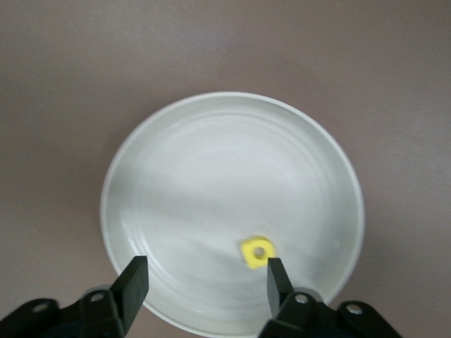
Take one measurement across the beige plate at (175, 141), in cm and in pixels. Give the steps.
True span ≈ 19.9 cm
Edges: (114, 266), (347, 159)
Span in the image = sqrt((347 - 114)^2 + (266 - 159)^2) = 256 px
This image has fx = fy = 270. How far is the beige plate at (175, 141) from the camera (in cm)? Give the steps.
Distance = focal length * true span / span in the image = 270 * 19.9 / 256 = 21.0 cm
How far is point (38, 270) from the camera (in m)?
0.26
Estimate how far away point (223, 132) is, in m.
0.21
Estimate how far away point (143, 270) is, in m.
0.15
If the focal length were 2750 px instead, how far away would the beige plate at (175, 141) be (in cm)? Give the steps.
Distance = focal length * true span / span in the image = 2750 * 19.9 / 256 = 213.8 cm
